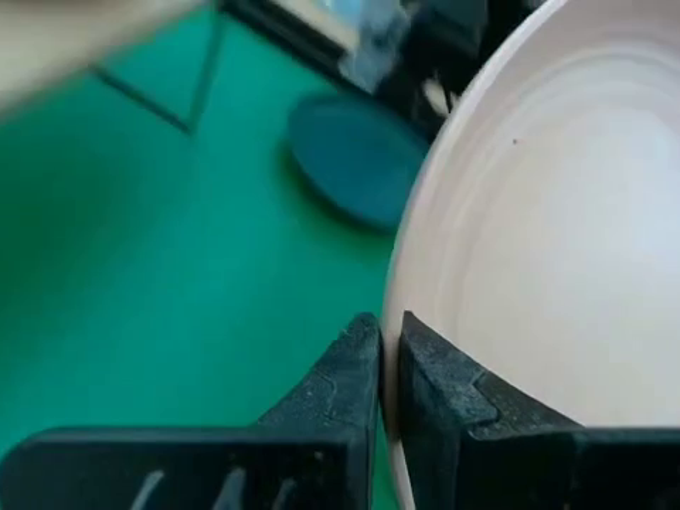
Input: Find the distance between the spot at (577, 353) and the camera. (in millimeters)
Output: 146 millimeters
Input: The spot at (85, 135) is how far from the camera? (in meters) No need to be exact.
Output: 0.38 meters
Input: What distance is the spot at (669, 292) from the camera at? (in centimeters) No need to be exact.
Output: 16 centimeters
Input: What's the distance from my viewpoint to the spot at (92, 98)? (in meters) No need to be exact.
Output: 0.41 meters
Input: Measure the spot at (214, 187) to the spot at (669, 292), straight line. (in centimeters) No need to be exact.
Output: 35 centimeters
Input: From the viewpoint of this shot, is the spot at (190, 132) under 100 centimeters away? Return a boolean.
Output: True
